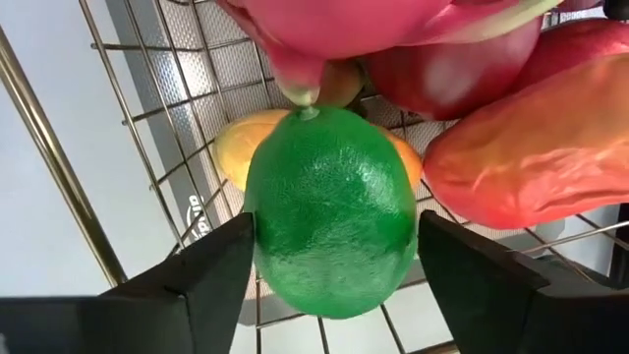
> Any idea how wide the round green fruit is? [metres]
0.052 meters
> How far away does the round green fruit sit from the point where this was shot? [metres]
0.094 meters
